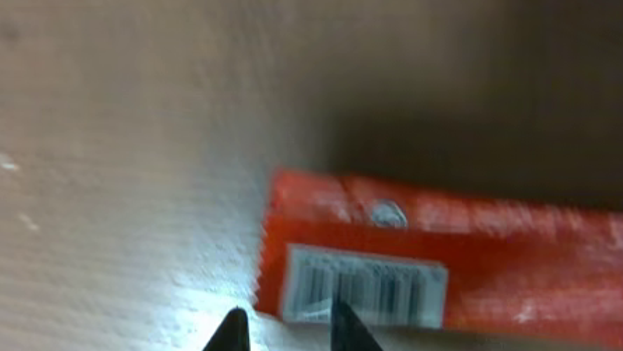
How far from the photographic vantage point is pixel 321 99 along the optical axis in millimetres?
108

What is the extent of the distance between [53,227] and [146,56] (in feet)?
0.17

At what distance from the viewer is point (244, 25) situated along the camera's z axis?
0.11m

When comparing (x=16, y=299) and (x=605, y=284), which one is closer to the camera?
(x=605, y=284)

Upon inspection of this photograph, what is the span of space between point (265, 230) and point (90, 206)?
0.166 feet

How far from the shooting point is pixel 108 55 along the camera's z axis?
11.4cm

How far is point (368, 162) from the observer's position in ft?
0.35

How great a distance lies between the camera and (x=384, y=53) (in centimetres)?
10.6

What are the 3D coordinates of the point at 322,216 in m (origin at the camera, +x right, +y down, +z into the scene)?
(0.002, 0.009, 0.098)

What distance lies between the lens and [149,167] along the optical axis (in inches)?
4.48

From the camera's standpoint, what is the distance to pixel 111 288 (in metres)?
0.12

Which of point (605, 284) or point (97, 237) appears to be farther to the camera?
point (97, 237)

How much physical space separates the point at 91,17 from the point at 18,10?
0.02 metres

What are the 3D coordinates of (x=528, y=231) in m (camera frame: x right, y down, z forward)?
(0.044, 0.011, 0.095)

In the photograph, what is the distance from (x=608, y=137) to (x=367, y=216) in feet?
0.18

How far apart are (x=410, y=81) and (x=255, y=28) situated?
0.127 ft

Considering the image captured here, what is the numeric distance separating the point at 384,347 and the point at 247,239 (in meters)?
0.04

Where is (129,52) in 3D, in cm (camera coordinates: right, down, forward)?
(-4.7, -3.1, 11.3)

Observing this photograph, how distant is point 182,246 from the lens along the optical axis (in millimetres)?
114

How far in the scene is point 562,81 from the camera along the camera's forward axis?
0.10 metres
